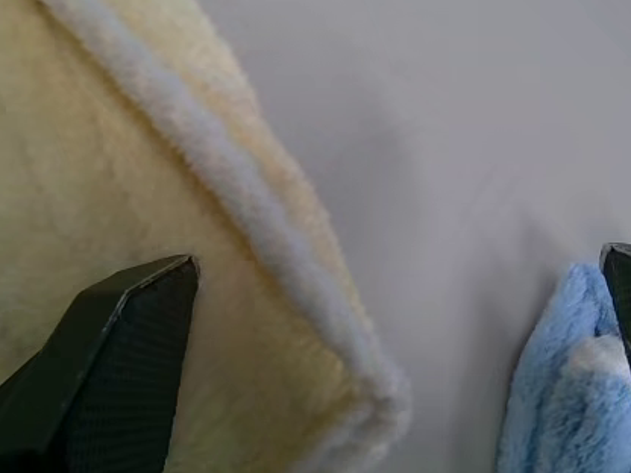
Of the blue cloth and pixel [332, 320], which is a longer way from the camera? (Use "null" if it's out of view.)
the blue cloth
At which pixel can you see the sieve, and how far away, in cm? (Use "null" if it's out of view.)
null
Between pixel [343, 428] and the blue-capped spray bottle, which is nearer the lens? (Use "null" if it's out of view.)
null
